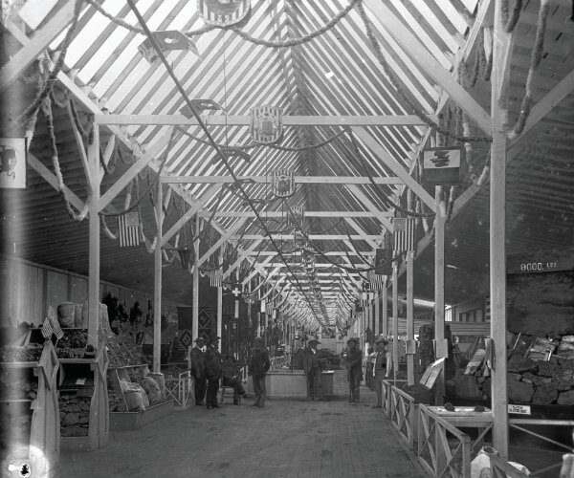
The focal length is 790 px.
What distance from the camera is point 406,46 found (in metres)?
8.80

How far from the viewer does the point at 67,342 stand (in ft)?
41.7

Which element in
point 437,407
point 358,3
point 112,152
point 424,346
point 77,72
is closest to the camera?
point 358,3

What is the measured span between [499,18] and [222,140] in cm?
1106

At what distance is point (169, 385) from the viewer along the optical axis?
18172 millimetres

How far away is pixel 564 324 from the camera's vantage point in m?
11.4

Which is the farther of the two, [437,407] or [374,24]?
[374,24]

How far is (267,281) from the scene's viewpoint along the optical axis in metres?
38.1

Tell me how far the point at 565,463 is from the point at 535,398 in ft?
19.7

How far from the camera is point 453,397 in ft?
37.6

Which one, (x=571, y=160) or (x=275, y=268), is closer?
(x=571, y=160)

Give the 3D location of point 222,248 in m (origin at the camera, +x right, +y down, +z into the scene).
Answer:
(-2.10, 0.30, 25.56)

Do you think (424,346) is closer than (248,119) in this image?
No

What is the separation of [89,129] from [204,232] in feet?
33.2

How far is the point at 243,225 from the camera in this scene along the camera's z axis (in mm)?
27000

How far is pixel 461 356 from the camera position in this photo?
17.9 m

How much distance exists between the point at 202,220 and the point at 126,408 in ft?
33.2

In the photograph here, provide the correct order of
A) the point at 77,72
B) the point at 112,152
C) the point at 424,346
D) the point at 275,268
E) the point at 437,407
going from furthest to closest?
1. the point at 275,268
2. the point at 424,346
3. the point at 112,152
4. the point at 77,72
5. the point at 437,407

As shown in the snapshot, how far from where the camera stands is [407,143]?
16312 millimetres

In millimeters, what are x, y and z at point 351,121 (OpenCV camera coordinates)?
(1011, -1834, 12312)

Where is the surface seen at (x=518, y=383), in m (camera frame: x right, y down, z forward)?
(2.99, 1.87, 10.17)

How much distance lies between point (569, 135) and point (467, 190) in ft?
8.27

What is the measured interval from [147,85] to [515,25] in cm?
866
